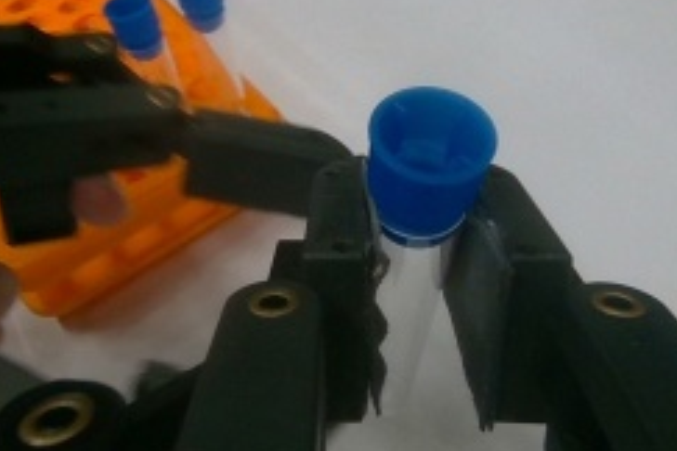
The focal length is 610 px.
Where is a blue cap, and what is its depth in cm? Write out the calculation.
Pixel: (430, 129)
Opposite edges: (433, 87), (433, 240)
Size in pixels = 240 - 87 = 153 px
Actual size ~ 1.9 cm
Depth = focal length * actual size / size in pixels = 610 * 1.9 / 153 = 7.6 cm
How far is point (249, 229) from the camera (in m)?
0.278
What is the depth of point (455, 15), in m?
0.365
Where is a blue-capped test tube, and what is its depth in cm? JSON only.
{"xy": [132, 15], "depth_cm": 19.5}
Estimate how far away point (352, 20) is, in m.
0.372
